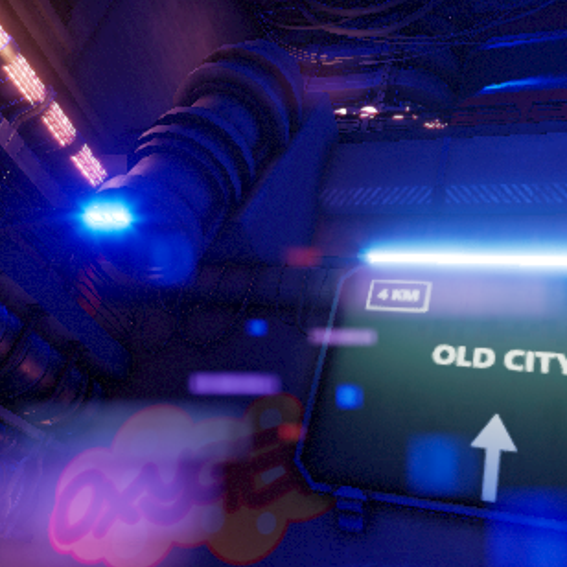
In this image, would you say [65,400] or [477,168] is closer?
[65,400]

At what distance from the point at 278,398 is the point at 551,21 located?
3192cm

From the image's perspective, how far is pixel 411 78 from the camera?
114ft

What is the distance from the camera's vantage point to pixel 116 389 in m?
15.2

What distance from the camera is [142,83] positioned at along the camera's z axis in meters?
29.3

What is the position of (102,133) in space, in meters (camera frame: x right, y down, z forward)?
(-7.13, -5.72, 24.37)

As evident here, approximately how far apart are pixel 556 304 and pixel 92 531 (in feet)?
37.5

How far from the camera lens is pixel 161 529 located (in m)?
12.5

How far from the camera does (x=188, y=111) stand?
583 inches

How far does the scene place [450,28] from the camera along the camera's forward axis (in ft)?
124

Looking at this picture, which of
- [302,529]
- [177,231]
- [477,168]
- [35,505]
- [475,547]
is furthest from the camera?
[477,168]

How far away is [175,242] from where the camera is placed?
12885mm

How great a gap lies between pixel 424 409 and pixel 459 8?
105 feet

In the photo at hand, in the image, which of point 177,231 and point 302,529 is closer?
point 302,529

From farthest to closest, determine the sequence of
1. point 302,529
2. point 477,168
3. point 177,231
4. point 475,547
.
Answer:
point 477,168 > point 177,231 > point 302,529 > point 475,547

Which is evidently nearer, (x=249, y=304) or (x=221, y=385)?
(x=221, y=385)

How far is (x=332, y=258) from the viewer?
1856 centimetres

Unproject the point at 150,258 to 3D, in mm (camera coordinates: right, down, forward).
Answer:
(-3089, -486, 13942)

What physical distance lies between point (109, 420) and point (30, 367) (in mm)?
2761

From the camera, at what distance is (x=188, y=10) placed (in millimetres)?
32994

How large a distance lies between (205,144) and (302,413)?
6.57m

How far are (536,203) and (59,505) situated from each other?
15.1m

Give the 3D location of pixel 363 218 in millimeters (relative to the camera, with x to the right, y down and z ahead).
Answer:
(2562, -1951, 19081)
